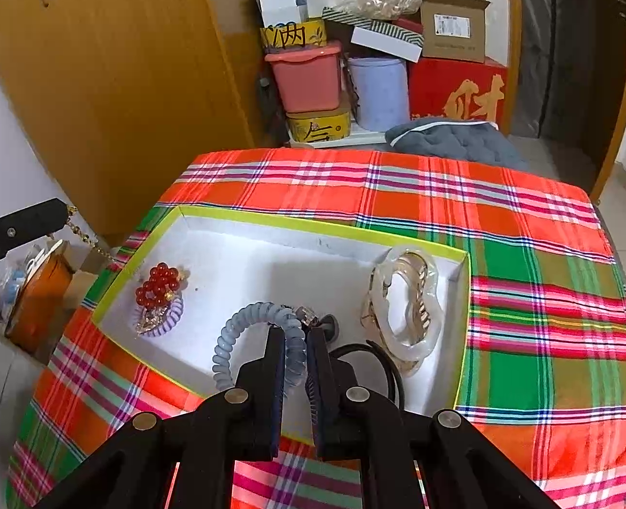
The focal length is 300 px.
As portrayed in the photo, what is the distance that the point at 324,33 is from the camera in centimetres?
70.4

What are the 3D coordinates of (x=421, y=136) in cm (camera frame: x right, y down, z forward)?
(31.1, -33.5, 76.0)

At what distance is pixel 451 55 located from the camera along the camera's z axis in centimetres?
74.8

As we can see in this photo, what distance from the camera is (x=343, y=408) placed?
2.77 inches

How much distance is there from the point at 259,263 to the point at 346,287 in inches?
3.12

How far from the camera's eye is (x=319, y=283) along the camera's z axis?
0.771 ft

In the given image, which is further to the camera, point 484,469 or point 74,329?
point 74,329

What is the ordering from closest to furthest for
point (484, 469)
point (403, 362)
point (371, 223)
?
point (484, 469), point (403, 362), point (371, 223)

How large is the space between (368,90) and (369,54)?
0.121 meters

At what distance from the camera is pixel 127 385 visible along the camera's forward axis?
19.2 centimetres

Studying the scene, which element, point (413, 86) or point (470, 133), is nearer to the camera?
point (470, 133)

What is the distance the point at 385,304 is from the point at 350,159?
22.1 cm

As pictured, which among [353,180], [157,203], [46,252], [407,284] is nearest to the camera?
[407,284]

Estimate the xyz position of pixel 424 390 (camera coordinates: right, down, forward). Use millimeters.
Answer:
(73, 87, 169)

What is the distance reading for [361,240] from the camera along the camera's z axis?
0.757 ft

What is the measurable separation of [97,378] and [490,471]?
0.284 metres

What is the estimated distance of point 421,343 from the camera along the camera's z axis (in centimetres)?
15.3

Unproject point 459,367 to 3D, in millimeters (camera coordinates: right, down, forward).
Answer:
(86, 64, 149)

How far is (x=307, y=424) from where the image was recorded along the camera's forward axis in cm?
16.5

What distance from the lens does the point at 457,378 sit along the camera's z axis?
144 millimetres

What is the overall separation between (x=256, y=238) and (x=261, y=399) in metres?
0.211

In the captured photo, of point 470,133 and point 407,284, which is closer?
point 407,284

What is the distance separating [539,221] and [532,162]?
1316 mm
